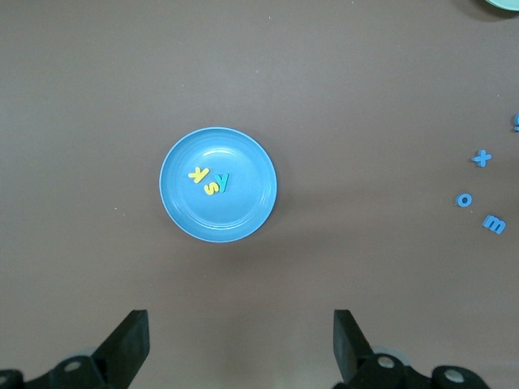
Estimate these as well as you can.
What's the minimum gripper opening that fits around the blue plate @ [220, 204] (mm)? No need to be exact. Number only. Answer: 197
Quick one: depth of the blue plate @ [220, 204] (mm)? No need to be exact. Number only. Answer: 554
